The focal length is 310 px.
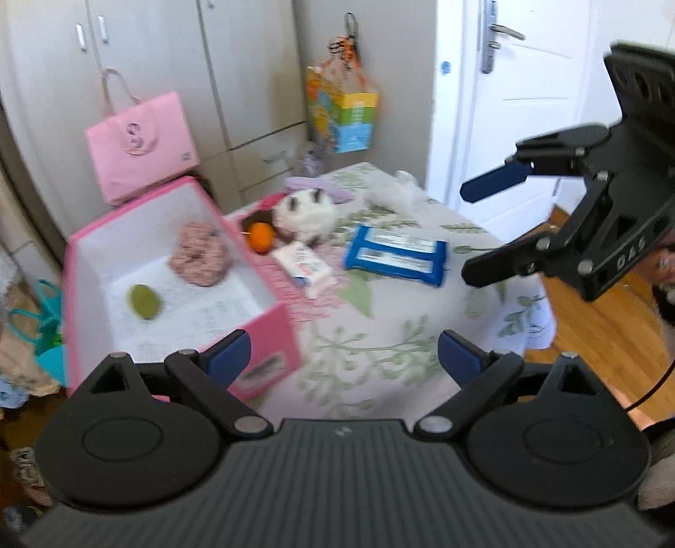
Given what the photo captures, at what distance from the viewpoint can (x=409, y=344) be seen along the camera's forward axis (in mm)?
324

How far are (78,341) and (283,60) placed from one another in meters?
1.134

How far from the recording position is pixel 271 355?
10.24 inches

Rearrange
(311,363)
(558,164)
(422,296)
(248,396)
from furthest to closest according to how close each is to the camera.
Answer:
(422,296), (311,363), (248,396), (558,164)

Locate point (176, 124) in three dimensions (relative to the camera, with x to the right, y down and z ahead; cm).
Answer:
(-49.0, -40.4, 78.7)

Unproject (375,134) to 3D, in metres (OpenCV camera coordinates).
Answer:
(0.105, -0.383, 0.905)

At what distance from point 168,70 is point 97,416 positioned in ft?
3.538

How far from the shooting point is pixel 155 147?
2.535 feet

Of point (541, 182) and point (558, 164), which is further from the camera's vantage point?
point (541, 182)

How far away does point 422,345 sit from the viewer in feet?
1.055

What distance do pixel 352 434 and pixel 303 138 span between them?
134.1 centimetres

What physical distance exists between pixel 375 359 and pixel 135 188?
848 mm

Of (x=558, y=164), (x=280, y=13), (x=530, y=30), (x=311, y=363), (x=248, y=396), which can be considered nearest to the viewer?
(x=558, y=164)

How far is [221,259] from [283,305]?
7.44 inches

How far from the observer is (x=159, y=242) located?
418 mm

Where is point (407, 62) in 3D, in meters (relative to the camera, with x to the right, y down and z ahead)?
(0.166, -0.496, 0.664)

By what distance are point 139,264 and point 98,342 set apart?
0.554 feet

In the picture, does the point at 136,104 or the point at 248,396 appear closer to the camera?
the point at 248,396

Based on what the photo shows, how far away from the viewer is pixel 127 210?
36.2cm

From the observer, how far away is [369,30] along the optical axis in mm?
702

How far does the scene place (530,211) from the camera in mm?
1281

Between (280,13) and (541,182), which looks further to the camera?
(541,182)

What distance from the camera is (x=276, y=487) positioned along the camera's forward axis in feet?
0.134
